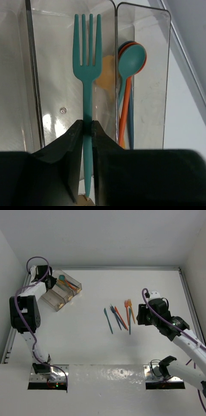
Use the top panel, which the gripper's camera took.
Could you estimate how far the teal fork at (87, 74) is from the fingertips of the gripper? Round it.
4 cm
